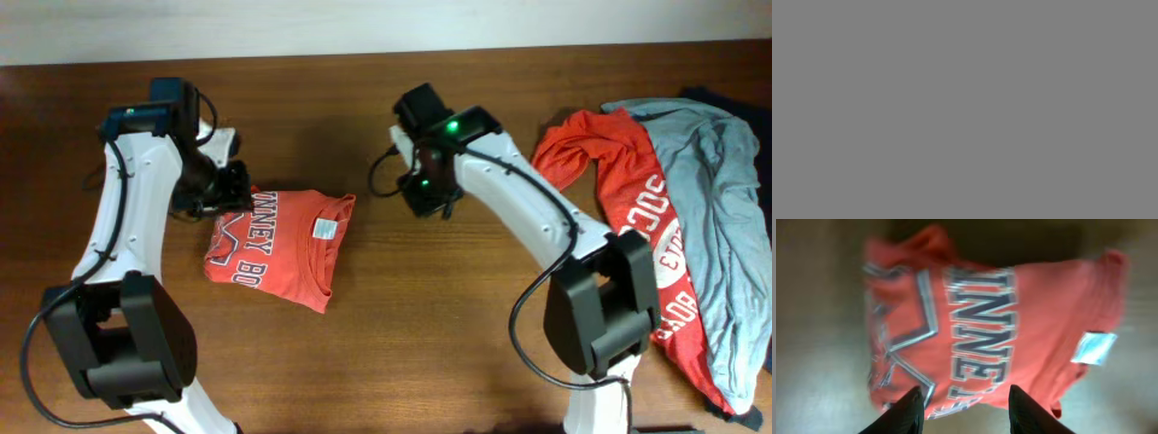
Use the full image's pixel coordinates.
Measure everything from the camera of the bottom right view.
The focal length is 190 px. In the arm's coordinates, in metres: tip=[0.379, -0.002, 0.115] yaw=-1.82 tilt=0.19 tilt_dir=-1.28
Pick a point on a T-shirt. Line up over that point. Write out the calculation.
T-shirt: at (1026, 308)
Where the gripper would land: (954, 348)
Offset right in the picture ~ 0.050 m
Offset up in the picture ~ 0.029 m
Picture right, in the arm's axes = (cos(yaw), sin(yaw)) = (cos(-1.82), sin(-1.82)) = (-0.247, -0.969)
Picture up, in the arm's axes = (-sin(yaw), cos(yaw)) = (0.969, -0.247)
Move = offset right * picture right + offset up * picture up = 0.050 * (-0.247, -0.969) + 0.029 * (0.969, -0.247) = (0.016, -0.056) m
New position = tip + move = (0.379, -0.002) + (0.016, -0.056) = (0.395, -0.058) m
Distance to move = sqrt(0.016**2 + (-0.056)**2) = 0.058 m
Lined up before moving (within 0.02 m)? 0.058 >= 0.02, so no
